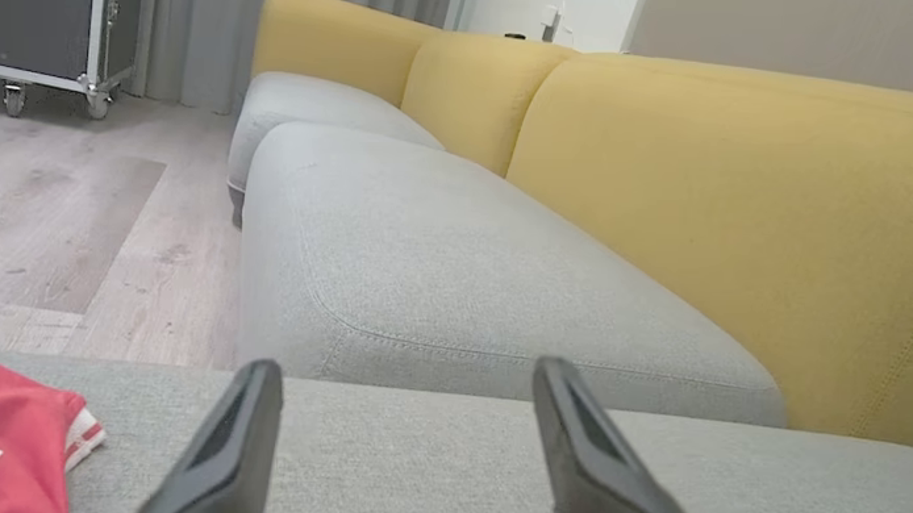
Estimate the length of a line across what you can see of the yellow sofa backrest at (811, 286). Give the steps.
Actual size ≈ 41.1 cm
Edges: (787, 403), (855, 84)
Size in the image = √((855 - 787)² + (403 - 84)²) = 326 px
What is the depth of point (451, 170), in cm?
124.3
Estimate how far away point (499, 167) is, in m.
1.661
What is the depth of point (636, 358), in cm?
63.3
